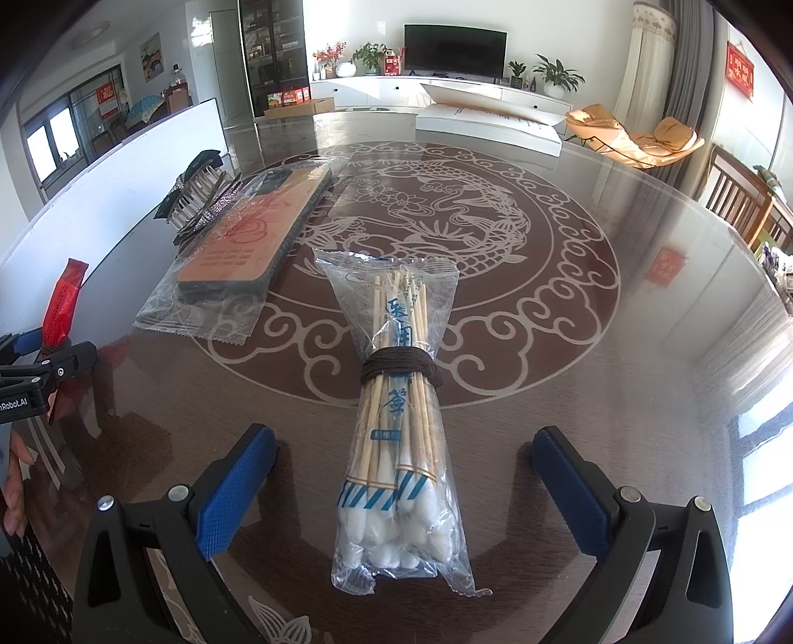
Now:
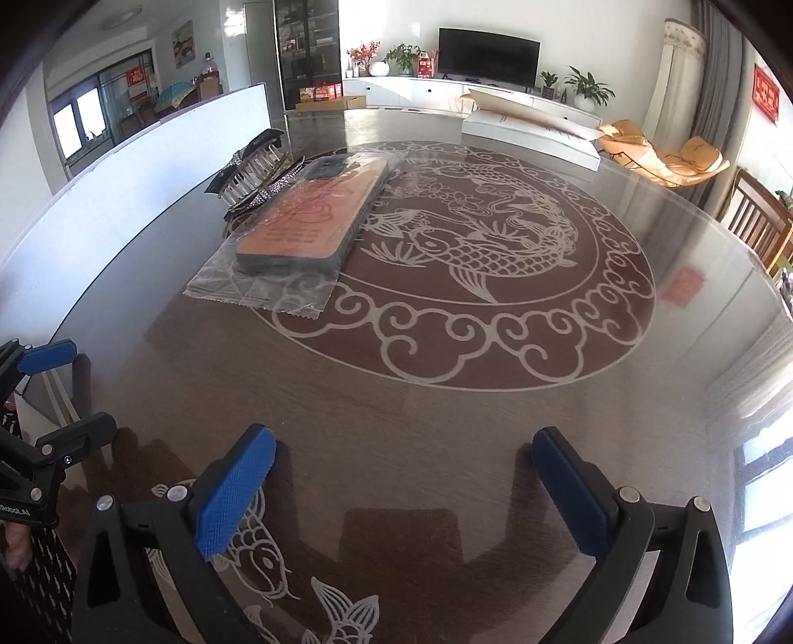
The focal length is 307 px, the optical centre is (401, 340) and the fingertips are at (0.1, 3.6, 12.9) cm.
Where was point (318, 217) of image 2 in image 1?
[253, 236]
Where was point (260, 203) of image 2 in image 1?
[204, 225]
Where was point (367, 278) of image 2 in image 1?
[296, 296]
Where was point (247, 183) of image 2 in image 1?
[192, 205]
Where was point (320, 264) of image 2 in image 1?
[249, 286]
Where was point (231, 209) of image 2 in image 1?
[179, 233]
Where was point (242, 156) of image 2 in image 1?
[184, 179]
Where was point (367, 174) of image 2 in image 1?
[307, 184]
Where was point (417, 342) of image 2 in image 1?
[340, 361]
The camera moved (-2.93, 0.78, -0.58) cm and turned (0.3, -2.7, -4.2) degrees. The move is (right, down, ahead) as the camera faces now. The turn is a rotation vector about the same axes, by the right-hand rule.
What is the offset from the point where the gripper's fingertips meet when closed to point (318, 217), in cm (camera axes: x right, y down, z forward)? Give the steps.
Match in image 1: (253, 236)
Lens distortion: too large to triangulate
Depth by eye ≈ 19.0 cm
Right of the camera ≈ -5.6 cm
Down from the camera ≈ -8.3 cm
Offset = (right, down, depth) - fingertips = (-5.6, -8.3, 19.0) - (0.1, 3.6, 12.9) = (-5.7, -11.9, 6.1) cm
Between the fingers? no
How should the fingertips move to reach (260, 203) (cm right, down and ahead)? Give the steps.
Match in image 1: (204, 225)
Lens distortion: too large to triangulate
Depth by eye ≈ 22.2 cm
Right of the camera ≈ -11.9 cm
Down from the camera ≈ -11.6 cm
Offset = (right, down, depth) - fingertips = (-11.9, -11.6, 22.2) - (0.1, 3.6, 12.9) = (-12.0, -15.2, 9.3) cm
Between the fingers? no
